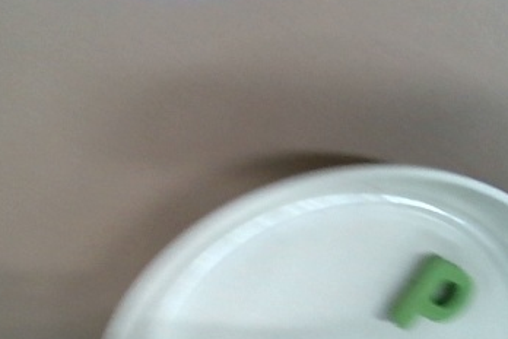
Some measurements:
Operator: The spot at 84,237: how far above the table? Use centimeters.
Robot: Its height is 0.0 cm.
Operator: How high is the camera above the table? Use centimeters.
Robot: The camera is at 19.5 cm.
